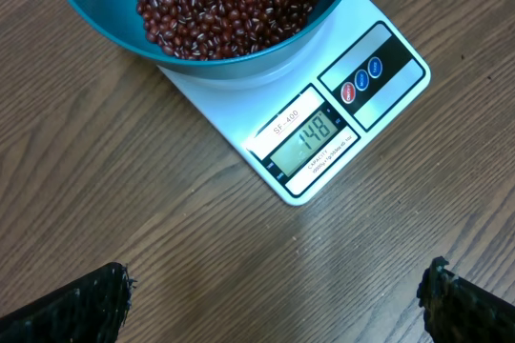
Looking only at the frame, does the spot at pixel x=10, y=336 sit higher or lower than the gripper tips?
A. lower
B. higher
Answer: A. lower
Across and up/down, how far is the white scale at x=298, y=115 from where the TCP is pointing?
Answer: Right by 1.4 cm, then up by 0.9 cm.
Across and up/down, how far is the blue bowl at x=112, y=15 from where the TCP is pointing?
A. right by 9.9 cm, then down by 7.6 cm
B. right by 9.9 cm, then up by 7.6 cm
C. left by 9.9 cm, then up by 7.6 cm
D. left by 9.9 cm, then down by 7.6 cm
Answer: C. left by 9.9 cm, then up by 7.6 cm
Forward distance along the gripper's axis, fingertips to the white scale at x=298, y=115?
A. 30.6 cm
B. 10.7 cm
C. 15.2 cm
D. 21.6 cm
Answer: C. 15.2 cm
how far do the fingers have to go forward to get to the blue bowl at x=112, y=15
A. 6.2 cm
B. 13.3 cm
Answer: B. 13.3 cm
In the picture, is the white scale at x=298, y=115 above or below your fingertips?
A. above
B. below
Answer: A. above
